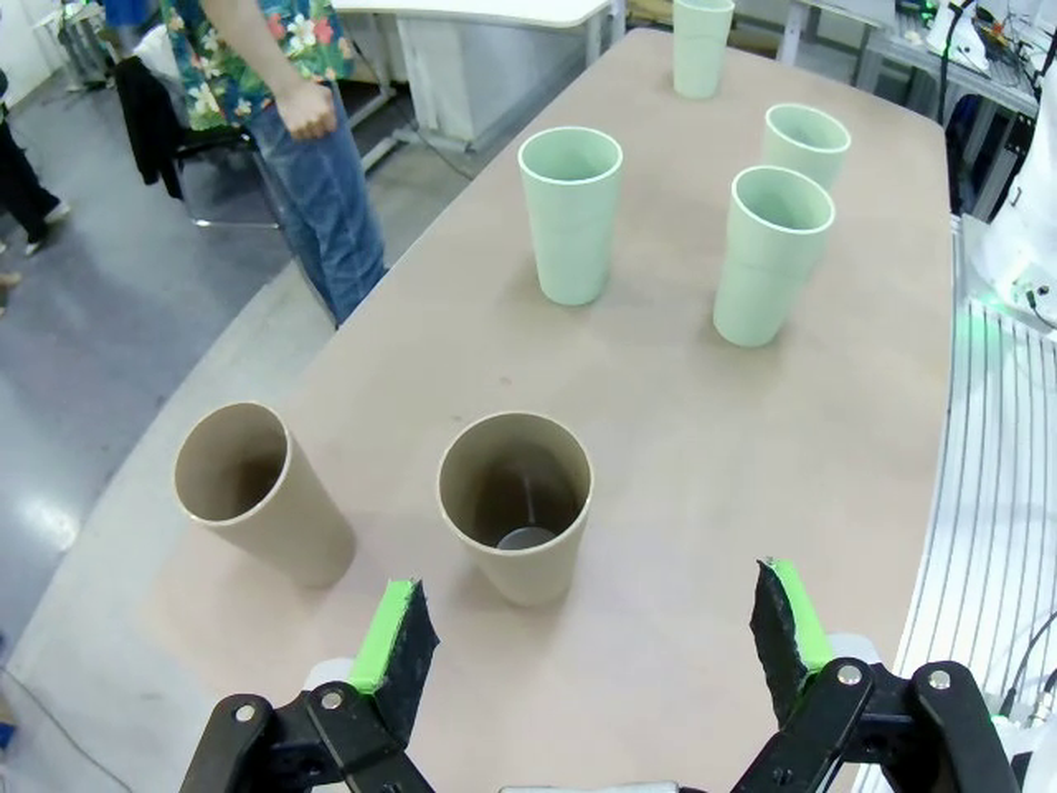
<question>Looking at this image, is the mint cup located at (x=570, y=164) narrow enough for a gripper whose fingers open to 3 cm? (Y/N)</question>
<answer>N</answer>
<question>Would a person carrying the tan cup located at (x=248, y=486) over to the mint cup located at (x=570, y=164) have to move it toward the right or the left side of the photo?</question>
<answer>right</answer>
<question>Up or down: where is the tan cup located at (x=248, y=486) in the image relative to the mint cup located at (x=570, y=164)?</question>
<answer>down</answer>
